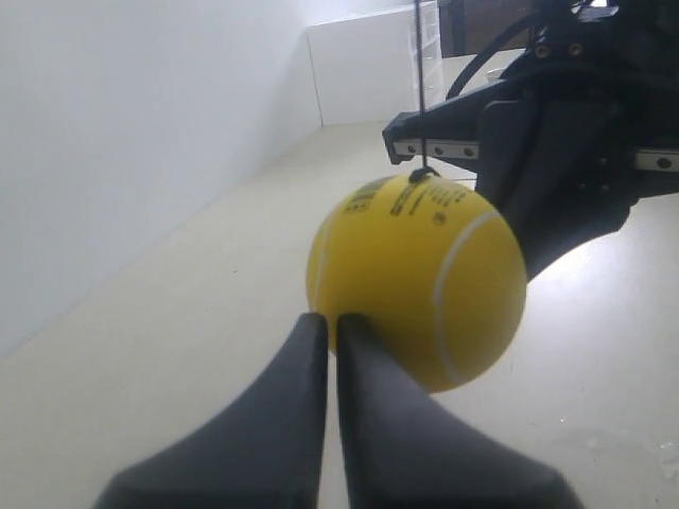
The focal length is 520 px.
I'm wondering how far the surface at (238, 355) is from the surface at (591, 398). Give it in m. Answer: Looks like 0.295 metres.
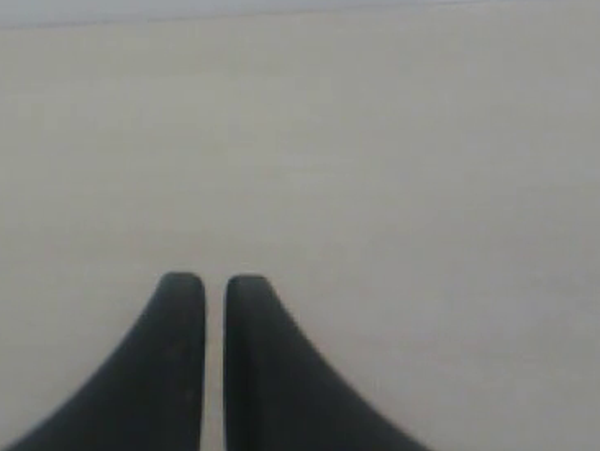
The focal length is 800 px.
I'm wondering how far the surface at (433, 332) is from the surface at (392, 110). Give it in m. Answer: Looks like 0.198 metres.
